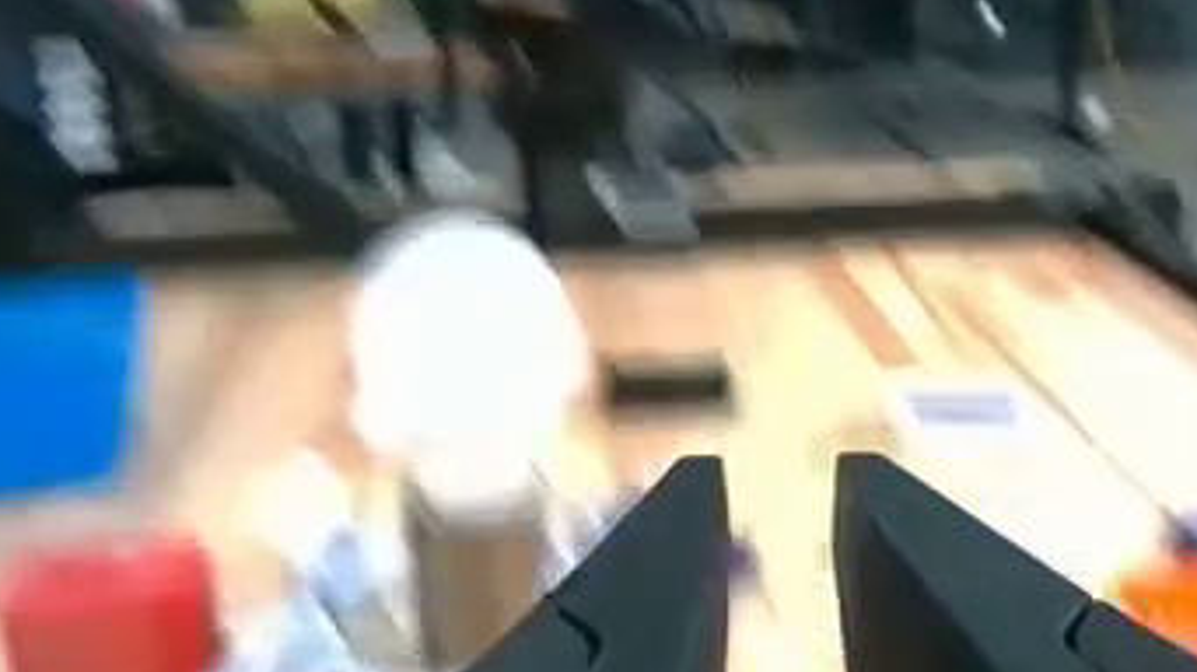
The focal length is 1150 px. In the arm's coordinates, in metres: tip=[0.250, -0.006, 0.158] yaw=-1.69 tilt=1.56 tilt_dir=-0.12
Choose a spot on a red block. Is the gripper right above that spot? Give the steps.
Red block: pixel (106, 610)
Spot straight below the gripper: below the image
Error right in the image: about -0.192 m
Error up in the image: about 0.191 m
Image right, in the arm's axes = (cos(yaw), sin(yaw)) = (cos(-1.69), sin(-1.69)) = (-0.119, -0.993)
Image up, in the arm's axes = (-sin(yaw), cos(yaw)) = (0.993, -0.119)
Move = error right * image right + error up * image up = -0.192 * (-0.119, -0.993) + 0.191 * (0.993, -0.119) = (0.213, 0.168) m
Goal = tip + move = (0.250, -0.006) + (0.213, 0.168) = (0.463, 0.162) m
Length of the move = sqrt(0.213^2 + 0.168^2) = 0.271 m
Lined up (within 0.02 m)? 0.271 >= 0.02, so no
